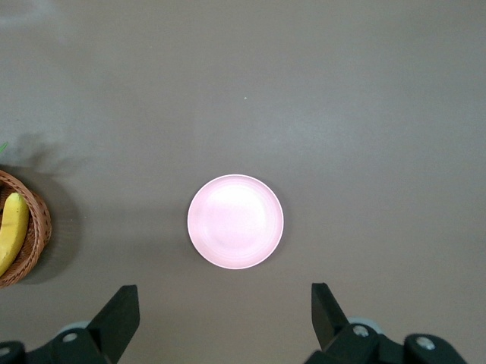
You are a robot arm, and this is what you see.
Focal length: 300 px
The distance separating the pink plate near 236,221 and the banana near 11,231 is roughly 17.5 inches.
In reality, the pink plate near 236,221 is 7.8 inches wide.
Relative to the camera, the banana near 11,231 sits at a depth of 22.6 inches.
